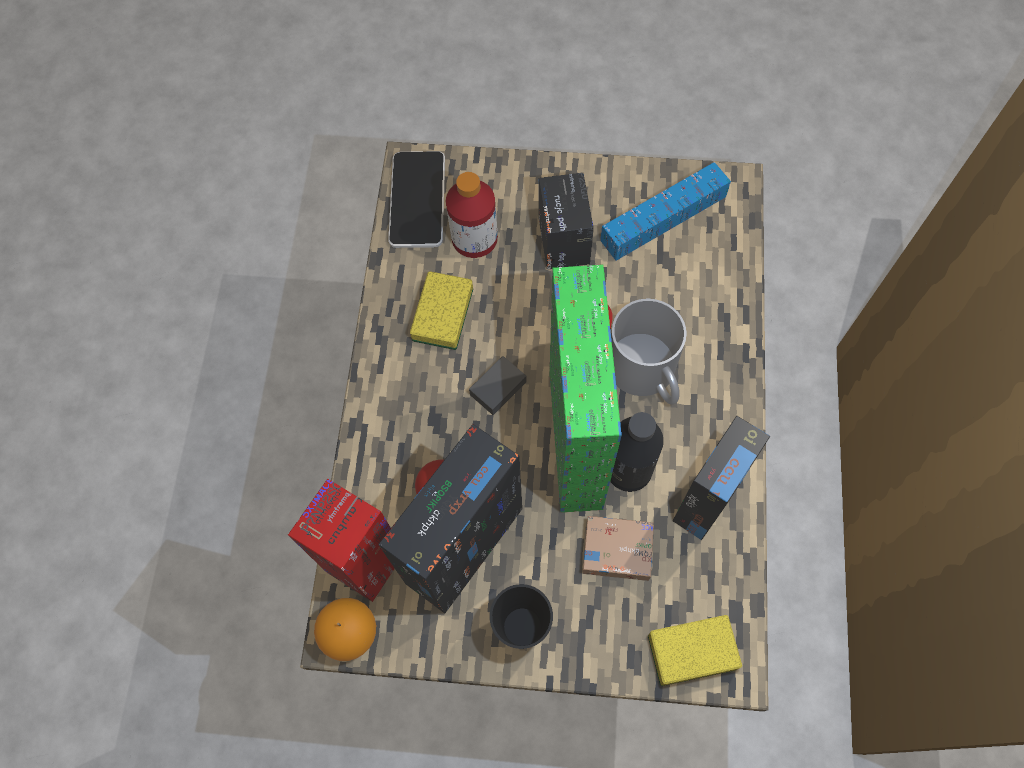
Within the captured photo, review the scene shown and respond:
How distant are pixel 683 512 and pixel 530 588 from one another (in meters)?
0.207

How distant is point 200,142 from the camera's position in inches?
85.83

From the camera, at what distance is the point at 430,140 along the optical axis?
7.109 feet

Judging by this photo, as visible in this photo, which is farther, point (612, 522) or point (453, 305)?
point (453, 305)

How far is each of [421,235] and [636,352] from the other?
1.125 feet

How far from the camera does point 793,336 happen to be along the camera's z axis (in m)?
1.963

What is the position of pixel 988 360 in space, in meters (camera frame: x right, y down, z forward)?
(0.613, -0.030, 1.240)

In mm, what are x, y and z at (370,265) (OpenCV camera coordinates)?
(-197, -165, 1342)

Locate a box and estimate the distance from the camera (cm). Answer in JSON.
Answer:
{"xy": [565, 220], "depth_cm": 124.9}

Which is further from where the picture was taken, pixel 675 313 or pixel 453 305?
pixel 453 305

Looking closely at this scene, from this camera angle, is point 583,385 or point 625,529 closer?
point 583,385

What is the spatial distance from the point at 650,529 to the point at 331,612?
388 millimetres

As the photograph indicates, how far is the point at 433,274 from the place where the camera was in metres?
1.304

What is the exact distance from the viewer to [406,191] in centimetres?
137.7

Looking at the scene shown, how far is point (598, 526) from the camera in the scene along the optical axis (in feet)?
3.831

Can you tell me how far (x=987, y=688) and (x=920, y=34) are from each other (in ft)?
5.376

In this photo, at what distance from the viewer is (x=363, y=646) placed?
1.102m

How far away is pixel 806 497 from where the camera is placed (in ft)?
6.025
